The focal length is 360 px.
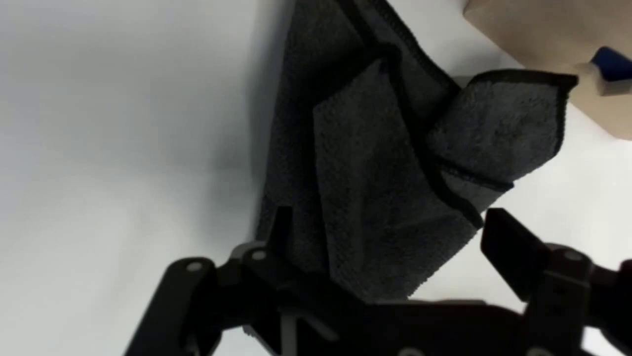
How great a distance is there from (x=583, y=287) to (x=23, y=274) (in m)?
0.21

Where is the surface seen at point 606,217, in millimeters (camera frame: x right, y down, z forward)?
(192, 26, 242)

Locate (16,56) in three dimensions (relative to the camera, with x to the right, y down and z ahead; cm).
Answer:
(-12.5, -5.1, 15.0)

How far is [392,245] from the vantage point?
0.18 m

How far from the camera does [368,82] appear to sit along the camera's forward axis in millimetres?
156

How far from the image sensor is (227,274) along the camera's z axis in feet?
0.37

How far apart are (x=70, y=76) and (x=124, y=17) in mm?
35

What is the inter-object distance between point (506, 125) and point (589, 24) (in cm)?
5.1

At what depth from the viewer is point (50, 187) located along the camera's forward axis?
0.16 m

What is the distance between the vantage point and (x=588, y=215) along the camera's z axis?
0.24 metres

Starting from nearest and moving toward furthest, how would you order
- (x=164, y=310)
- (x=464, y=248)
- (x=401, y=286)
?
(x=164, y=310) < (x=401, y=286) < (x=464, y=248)

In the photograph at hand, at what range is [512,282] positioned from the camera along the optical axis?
13.6 centimetres

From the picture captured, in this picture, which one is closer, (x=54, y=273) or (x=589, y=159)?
(x=54, y=273)

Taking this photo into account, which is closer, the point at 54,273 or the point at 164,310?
the point at 164,310

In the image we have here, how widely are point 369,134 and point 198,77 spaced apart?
83 mm

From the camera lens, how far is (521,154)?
7.18 inches

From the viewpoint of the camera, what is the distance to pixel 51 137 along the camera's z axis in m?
0.16

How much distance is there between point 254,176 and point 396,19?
0.324ft

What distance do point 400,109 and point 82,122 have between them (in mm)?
141

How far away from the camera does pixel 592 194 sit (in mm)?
236

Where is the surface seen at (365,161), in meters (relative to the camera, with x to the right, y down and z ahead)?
(0.021, -0.008, 0.166)

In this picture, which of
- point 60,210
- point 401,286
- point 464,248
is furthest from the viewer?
point 464,248
